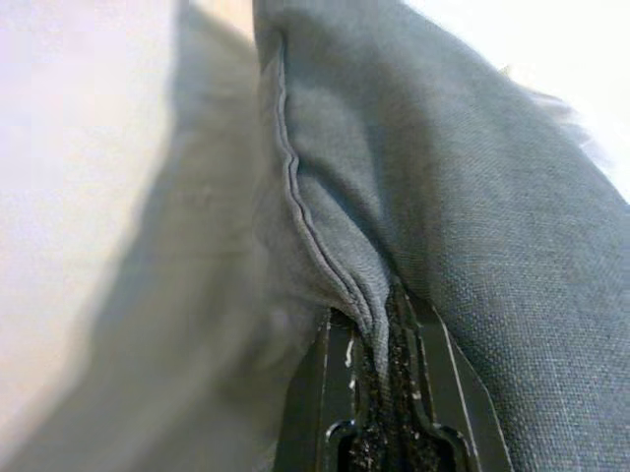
From where the picture was taken, point (54,161) is about 182 millimeters away.
Going straight from point (121,260) to point (54,161) covers 55 millimeters.
As far as I can tell, point (498,190) is 117 millimeters from the camera.
In this image, the depth of point (16,252) is roughly 156 millimeters.
The distance between the camera and point (392,265) comes out to 107 millimeters.
